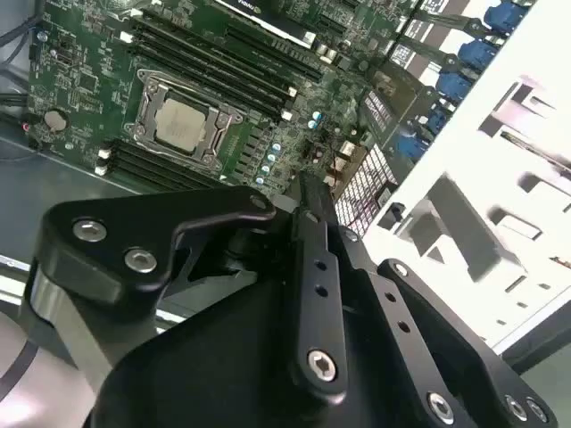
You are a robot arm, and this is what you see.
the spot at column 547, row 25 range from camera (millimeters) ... 156
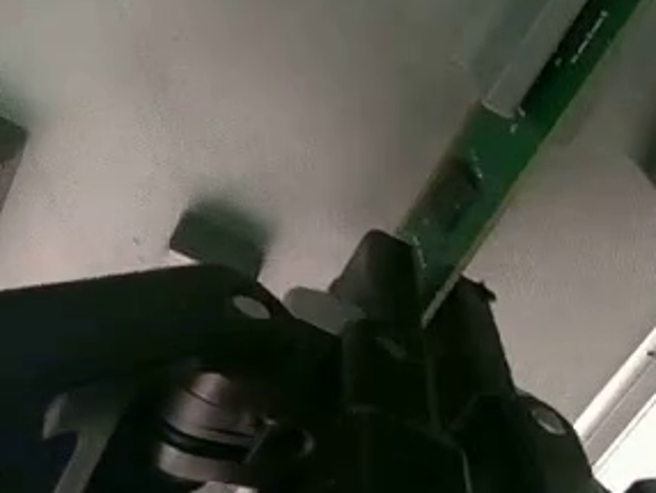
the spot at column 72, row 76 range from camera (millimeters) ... 158
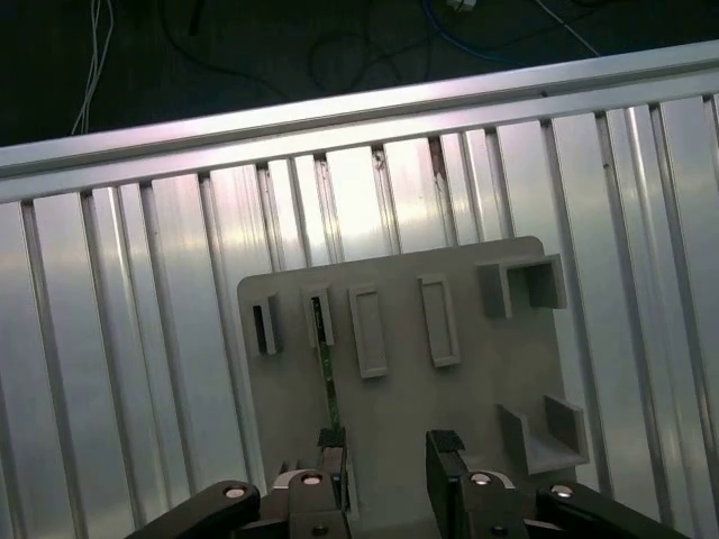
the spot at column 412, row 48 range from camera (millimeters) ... 1118
